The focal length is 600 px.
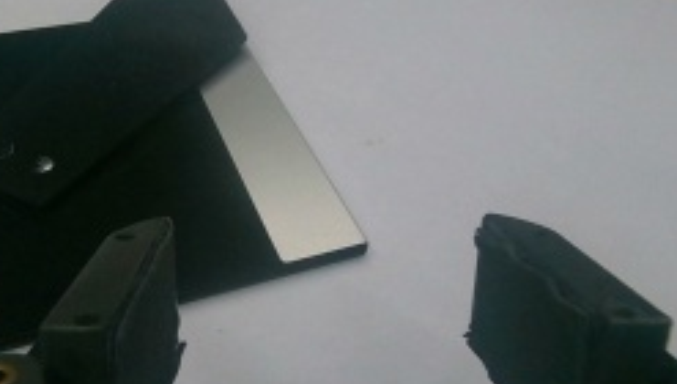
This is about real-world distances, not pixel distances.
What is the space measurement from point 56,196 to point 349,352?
0.105 meters

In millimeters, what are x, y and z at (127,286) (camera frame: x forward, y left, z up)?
(74, 27, -12)

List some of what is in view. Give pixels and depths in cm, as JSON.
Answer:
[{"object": "black strip", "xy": [97, 94], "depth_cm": 22.0}]

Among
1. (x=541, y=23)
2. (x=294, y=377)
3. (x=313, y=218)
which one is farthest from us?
(x=541, y=23)

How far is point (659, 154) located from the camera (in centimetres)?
24.9

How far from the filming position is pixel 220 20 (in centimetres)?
26.6

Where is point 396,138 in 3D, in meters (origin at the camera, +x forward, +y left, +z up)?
(0.236, -0.022, 0.021)

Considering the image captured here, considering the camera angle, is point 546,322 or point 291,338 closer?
point 546,322

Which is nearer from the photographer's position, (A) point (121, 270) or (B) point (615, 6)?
(A) point (121, 270)

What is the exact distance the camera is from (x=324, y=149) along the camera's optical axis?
22.6cm

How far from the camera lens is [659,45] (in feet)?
1.019

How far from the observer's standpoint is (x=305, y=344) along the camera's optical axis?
0.544 feet

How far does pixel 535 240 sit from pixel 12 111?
0.628ft

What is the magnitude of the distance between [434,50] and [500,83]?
0.112ft

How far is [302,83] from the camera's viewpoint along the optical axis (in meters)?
0.253

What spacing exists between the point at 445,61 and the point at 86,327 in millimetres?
238

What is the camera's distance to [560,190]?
0.227m

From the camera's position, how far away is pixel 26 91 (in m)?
0.215
